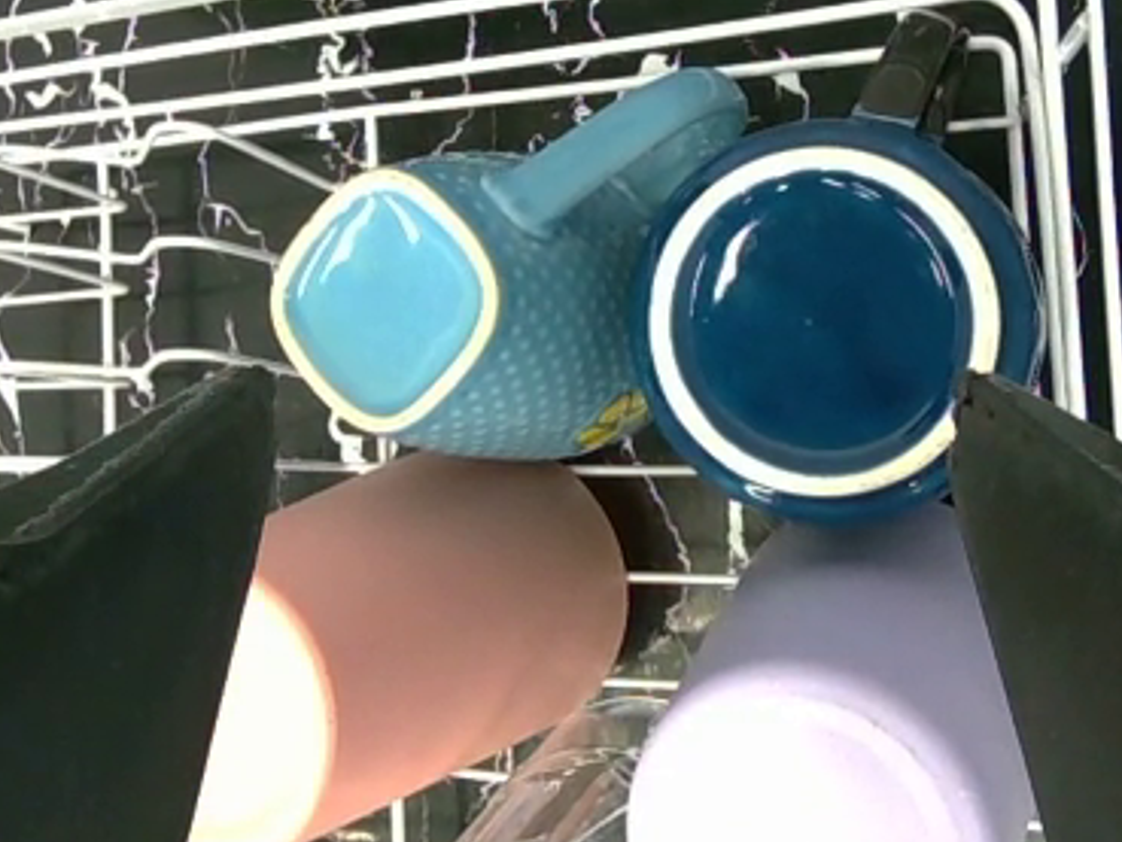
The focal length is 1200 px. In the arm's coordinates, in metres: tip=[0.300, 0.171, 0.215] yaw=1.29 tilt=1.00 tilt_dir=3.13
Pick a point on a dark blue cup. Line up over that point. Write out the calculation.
Dark blue cup: at (834, 305)
Where the gripper would land: (795, 380)
Offset right in the picture ≈ 0.007 m
Offset up in the picture ≈ 0.016 m
Picture right, in the arm's axes = (cos(yaw), sin(yaw)) = (cos(1.29), sin(1.29)) = (0.277, 0.961)
Picture up, in the arm's axes = (-sin(yaw), cos(yaw)) = (-0.961, 0.277)
Move = offset right × picture right + offset up × picture up = 0.007 × (0.277, 0.961) + 0.016 × (-0.961, 0.277) = (-0.013, 0.011) m
Goal = tip + move = (0.300, 0.171) + (-0.013, 0.011) = (0.287, 0.182) m
Length of the move = √((-0.013)² + 0.011²) = 0.017 m
Lined up to begin with (within 0.02 m)? 0.017 < 0.02, so yes
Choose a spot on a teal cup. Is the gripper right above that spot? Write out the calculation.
Teal cup: at (454, 299)
Where the gripper would land: (795, 380)
Offset right in the picture ≈ -0.064 m
Offset up in the picture ≈ 0.017 m
Picture right, in the arm's axes = (cos(yaw), sin(yaw)) = (cos(1.29), sin(1.29)) = (0.277, 0.961)
Picture up, in the arm's axes = (-sin(yaw), cos(yaw)) = (-0.961, 0.277)
Move = offset right × picture right + offset up × picture up = -0.064 × (0.277, 0.961) + 0.017 × (-0.961, 0.277) = (-0.034, -0.057) m
Goal = tip + move = (0.300, 0.171) + (-0.034, -0.057) = (0.266, 0.114) m
Length of the move = √((-0.034)² + (-0.057)²) = 0.066 m
Lined up (within 0.02 m)? 0.066 ≥ 0.02, so no
